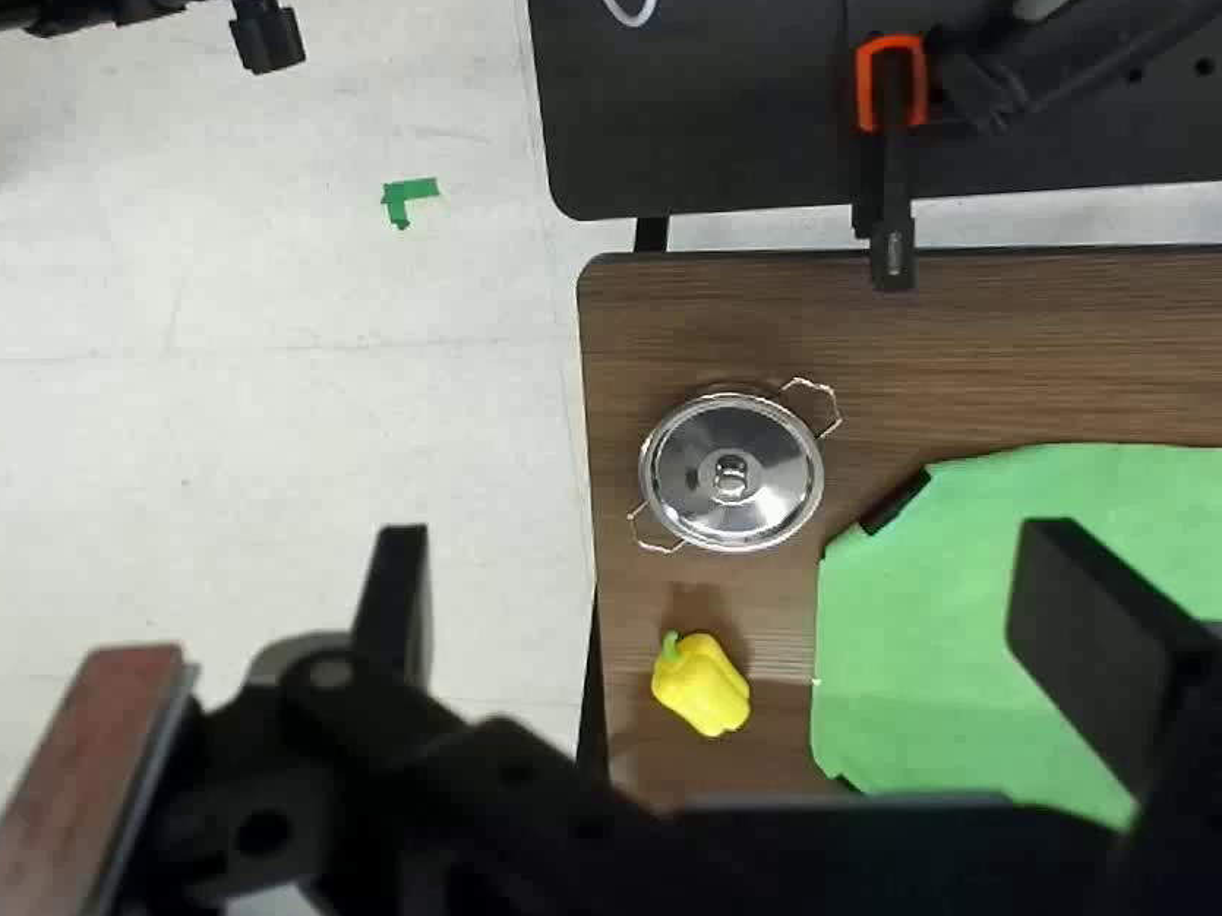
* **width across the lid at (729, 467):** 4.1 in.
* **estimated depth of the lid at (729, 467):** 24.1 in.
